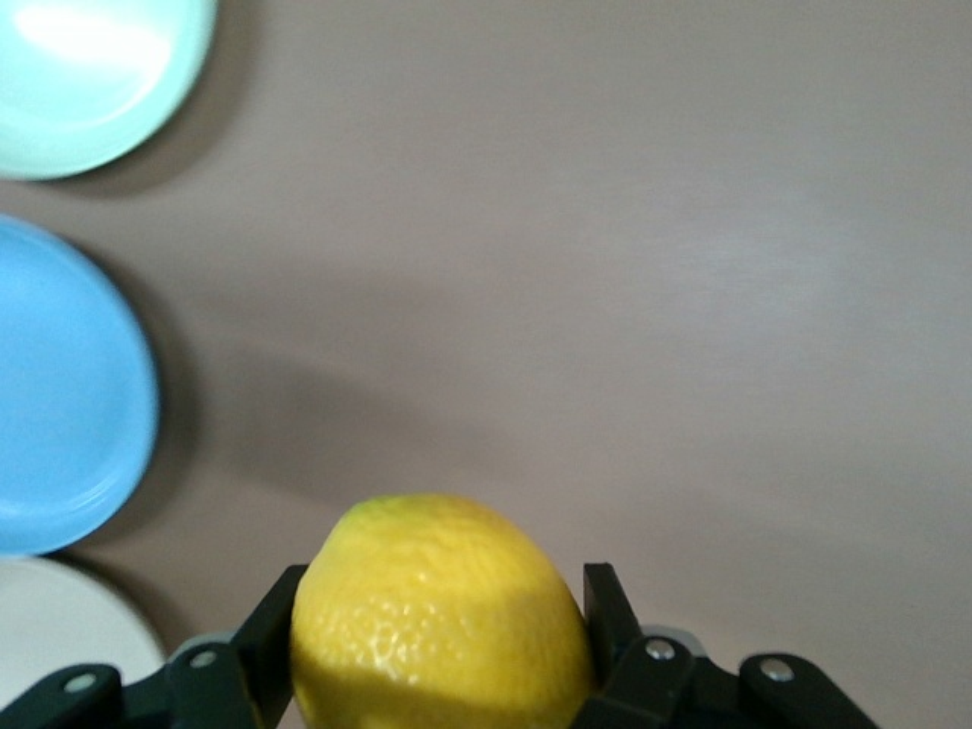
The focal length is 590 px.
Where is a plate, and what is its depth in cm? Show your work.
Location: (79, 383)
Opposite edges: (79, 252), (79, 538)
Apparent span = 538 - 252 = 286 px
True span: about 17.0 cm
Depth = focal length * true span / apparent span = 590 * 17.0 / 286 = 35.1 cm
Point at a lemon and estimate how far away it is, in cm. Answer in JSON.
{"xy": [436, 621], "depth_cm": 11.3}
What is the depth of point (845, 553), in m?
0.355
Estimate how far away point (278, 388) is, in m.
0.347
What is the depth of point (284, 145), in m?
0.324
